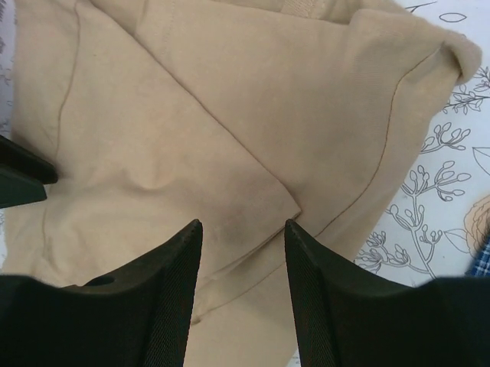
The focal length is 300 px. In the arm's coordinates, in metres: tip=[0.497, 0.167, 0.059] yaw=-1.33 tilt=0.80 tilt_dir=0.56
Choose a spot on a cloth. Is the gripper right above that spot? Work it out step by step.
Cloth: at (242, 118)
Spot straight below the gripper: (263, 210)
Offset right in the picture ~ -0.014 m
Offset up in the picture ~ 0.057 m
Picture right, in the arm's axes = (cos(yaw), sin(yaw)) = (cos(-1.33), sin(-1.33)) = (0.238, -0.971)
Picture up, in the arm's axes = (-sin(yaw), cos(yaw)) = (0.971, 0.238)
Move = offset right * picture right + offset up * picture up = -0.014 * (0.238, -0.971) + 0.057 * (0.971, 0.238) = (0.052, 0.027) m
Goal = tip + move = (0.497, 0.167) + (0.052, 0.027) = (0.549, 0.194) m
Length of the move = sqrt(0.052**2 + 0.027**2) = 0.059 m
Lined up (within 0.02 m)? 0.059 >= 0.02, so no
